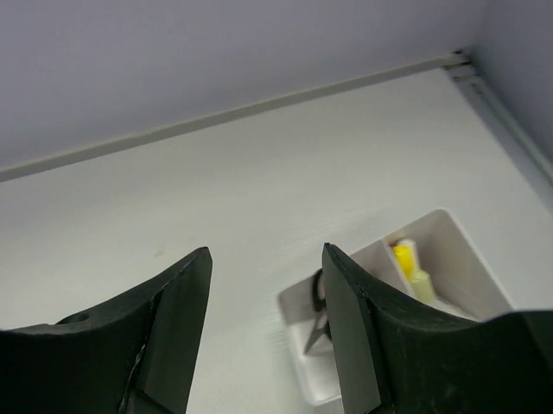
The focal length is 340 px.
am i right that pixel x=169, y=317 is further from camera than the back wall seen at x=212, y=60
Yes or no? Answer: No.
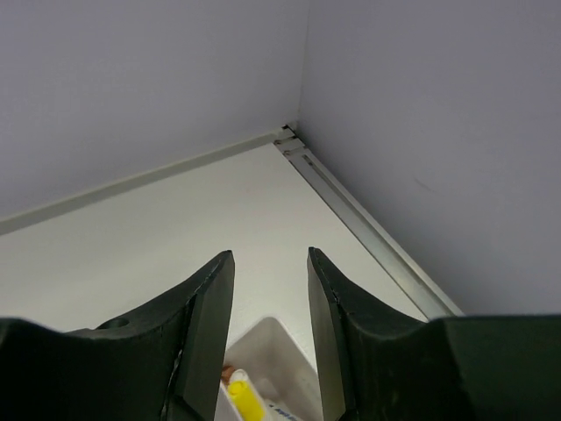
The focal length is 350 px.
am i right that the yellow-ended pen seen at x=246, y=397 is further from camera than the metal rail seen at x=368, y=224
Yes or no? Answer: No.
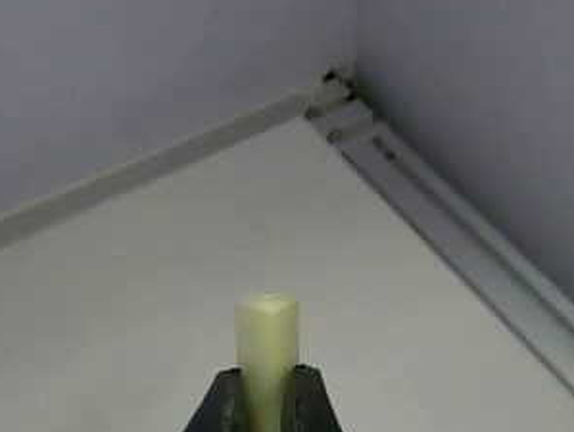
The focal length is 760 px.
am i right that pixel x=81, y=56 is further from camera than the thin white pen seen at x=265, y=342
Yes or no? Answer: Yes.
